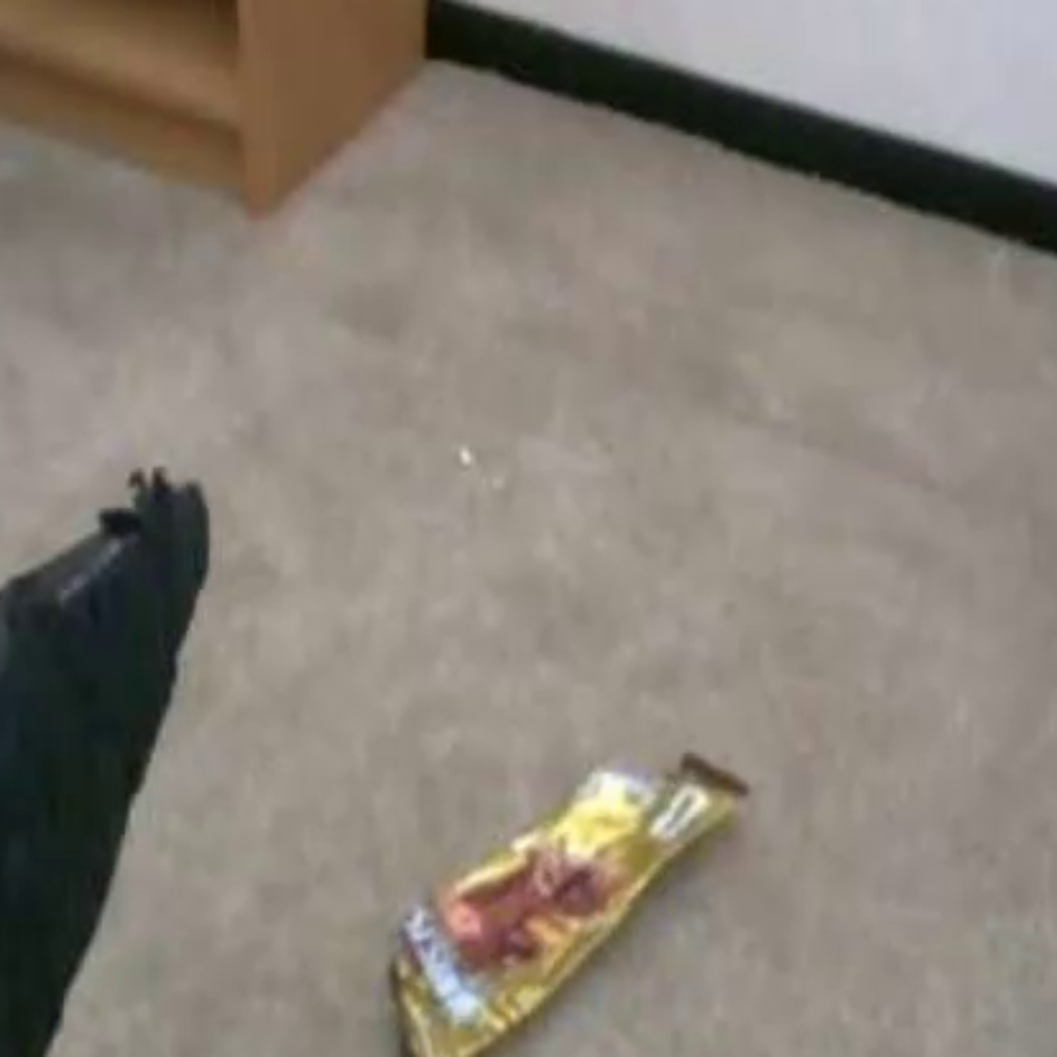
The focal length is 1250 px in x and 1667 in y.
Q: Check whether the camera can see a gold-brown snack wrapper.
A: Yes
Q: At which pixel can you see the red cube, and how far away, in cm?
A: Not in this picture
